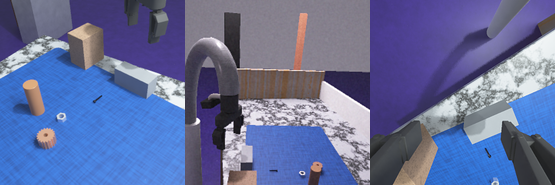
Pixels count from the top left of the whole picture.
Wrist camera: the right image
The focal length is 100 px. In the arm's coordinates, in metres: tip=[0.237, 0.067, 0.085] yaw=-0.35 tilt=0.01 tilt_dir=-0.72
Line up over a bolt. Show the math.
Bolt: pixel (489, 155)
Going straight down, the gripper lands at: (465, 98)
Offset right in the image ≈ 0.060 m
Offset up in the image ≈ -0.150 m
Image right, in the arm's axes = (cos(yaw), sin(yaw)) = (cos(-0.35), sin(-0.35)) = (0.939, -0.343)
Image up, in the arm's axes = (-sin(yaw), cos(yaw)) = (0.343, 0.939)
Move = offset right · image right + offset up · image up = 0.060 · (0.939, -0.343) + (-0.150) · (0.343, 0.939) = (0.005, -0.161) m
Target = tip + move = (0.237, 0.067) + (0.005, -0.161) = (0.242, -0.094) m
Length of the move = √(0.005² + (-0.161)²) = 0.161 m
Already lined up (within 0.02 m)? 0.161 ≥ 0.02, so no
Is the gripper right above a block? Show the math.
Block: pixel (488, 121)
Going straight down, the gripper lands at: (465, 98)
Offset right in the image ≈ 0.044 m
Offset up in the image ≈ -0.028 m
Image right, in the arm's axes = (cos(yaw), sin(yaw)) = (cos(-0.35), sin(-0.35)) = (0.939, -0.343)
Image up, in the arm's axes = (-sin(yaw), cos(yaw)) = (0.343, 0.939)
Move = offset right · image right + offset up · image up = 0.044 · (0.939, -0.343) + (-0.028) · (0.343, 0.939) = (0.032, -0.041) m
Target = tip + move = (0.237, 0.067) + (0.032, -0.041) = (0.269, 0.026) m
Length of the move = √(0.032² + (-0.041)²) = 0.052 m
Lined up (within 0.02 m)? 0.052 ≥ 0.02, so no
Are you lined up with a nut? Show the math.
Nut: pixel (494, 181)
Going straight down, the gripper lands at: (465, 98)
Offset right in the image ≈ 0.078 m
Offset up in the image ≈ -0.231 m
Image right, in the arm's axes = (cos(yaw), sin(yaw)) = (cos(-0.35), sin(-0.35)) = (0.939, -0.343)
Image up, in the arm's axes = (-sin(yaw), cos(yaw)) = (0.343, 0.939)
Move = offset right · image right + offset up · image up = 0.078 · (0.939, -0.343) + (-0.231) · (0.343, 0.939) = (-0.006, -0.244) m
Target = tip + move = (0.237, 0.067) + (-0.006, -0.244) = (0.231, -0.177) m
Length of the move = √((-0.006)² + (-0.244)²) = 0.244 m
Lined up (within 0.02 m)? 0.244 ≥ 0.02, so no
